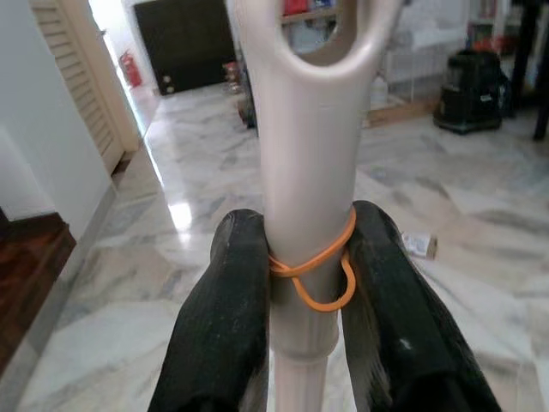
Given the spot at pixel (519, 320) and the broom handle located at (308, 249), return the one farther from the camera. the spot at pixel (519, 320)
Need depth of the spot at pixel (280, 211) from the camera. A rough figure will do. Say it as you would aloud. seventy-three millimetres
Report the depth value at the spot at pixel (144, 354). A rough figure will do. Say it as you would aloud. nine hundred eighty-four millimetres
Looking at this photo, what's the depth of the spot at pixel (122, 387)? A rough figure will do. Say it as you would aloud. nine hundred twelve millimetres
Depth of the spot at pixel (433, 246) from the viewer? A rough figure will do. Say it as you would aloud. one thousand one hundred forty-six millimetres
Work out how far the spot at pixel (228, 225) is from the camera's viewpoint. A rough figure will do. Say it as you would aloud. eighty-two millimetres
